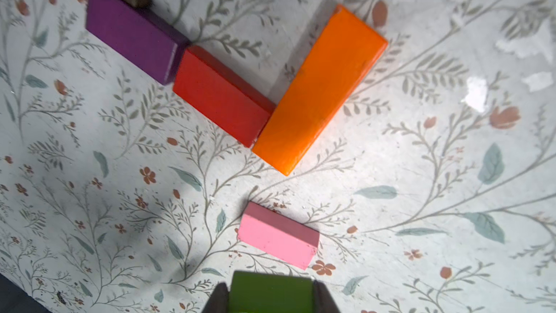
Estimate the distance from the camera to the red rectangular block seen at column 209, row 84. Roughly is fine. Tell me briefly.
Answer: Roughly 0.15 m.
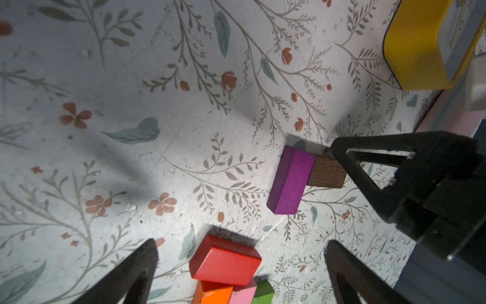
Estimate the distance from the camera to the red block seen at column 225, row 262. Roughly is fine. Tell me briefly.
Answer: Roughly 0.14 m.
